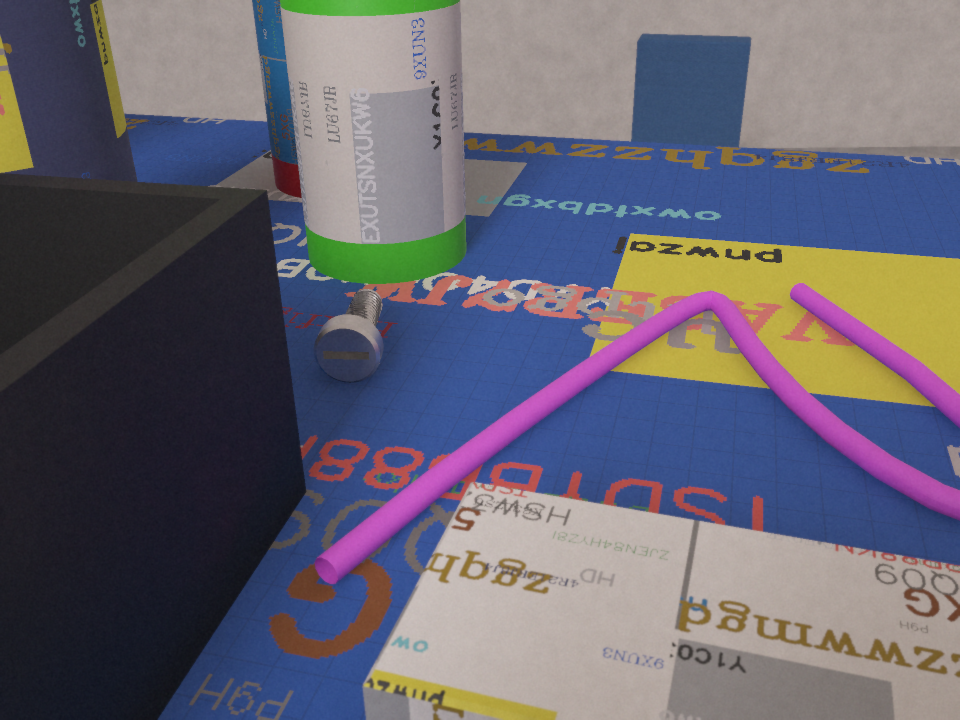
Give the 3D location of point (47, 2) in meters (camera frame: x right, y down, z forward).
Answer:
(-0.110, -0.091, 0.240)

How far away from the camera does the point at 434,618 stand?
0.452 ft

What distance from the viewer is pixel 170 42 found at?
10.681ft

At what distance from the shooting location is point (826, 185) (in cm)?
41.6

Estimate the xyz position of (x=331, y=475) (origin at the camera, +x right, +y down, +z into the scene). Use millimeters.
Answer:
(-36, 28, 231)

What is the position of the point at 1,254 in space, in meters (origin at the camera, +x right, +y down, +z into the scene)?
(-0.104, -0.023, 0.204)

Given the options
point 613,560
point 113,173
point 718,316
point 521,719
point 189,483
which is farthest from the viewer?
point 718,316

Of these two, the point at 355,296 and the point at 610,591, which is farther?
the point at 355,296

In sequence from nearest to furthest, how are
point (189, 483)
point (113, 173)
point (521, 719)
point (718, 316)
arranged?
point (521, 719) < point (189, 483) < point (113, 173) < point (718, 316)

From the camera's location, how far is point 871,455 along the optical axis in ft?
0.738

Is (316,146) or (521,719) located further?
(316,146)

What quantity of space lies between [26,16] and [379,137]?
0.354ft

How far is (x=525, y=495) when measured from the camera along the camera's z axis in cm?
16.3

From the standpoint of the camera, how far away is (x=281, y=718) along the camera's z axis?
0.167 metres

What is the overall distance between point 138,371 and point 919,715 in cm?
12.3

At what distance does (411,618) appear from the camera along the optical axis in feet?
0.452

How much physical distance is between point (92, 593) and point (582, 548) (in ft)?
0.250

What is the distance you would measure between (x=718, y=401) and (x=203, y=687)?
152 millimetres

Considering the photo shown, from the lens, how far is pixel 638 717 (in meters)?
0.122

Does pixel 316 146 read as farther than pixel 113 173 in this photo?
Yes

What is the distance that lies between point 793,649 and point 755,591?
0.039ft

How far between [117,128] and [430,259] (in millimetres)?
111

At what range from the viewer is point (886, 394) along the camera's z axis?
0.855 ft
